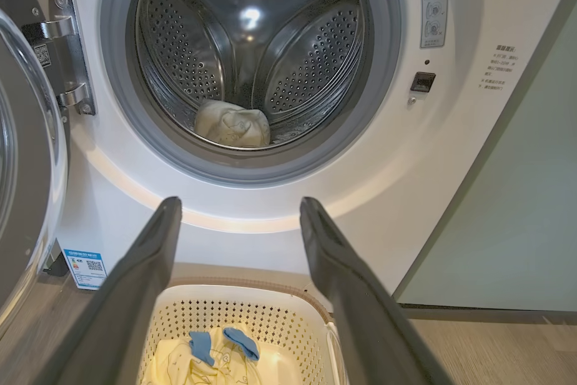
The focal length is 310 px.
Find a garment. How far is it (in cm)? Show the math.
Pixel: (231, 125)
Edges: (195, 116), (271, 134)
Span in the image = sqrt((271 - 195)^2 + (134 - 116)^2) = 78 px
Actual span: about 14.3 cm
Distance from the camera = focal length * actual span / span in the image = 310 * 14.3 / 78 = 56.8 cm
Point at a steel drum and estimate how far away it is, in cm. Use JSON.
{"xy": [250, 38], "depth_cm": 66.6}
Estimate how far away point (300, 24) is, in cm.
63.1
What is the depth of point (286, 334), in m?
0.515
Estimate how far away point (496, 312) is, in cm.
60.5
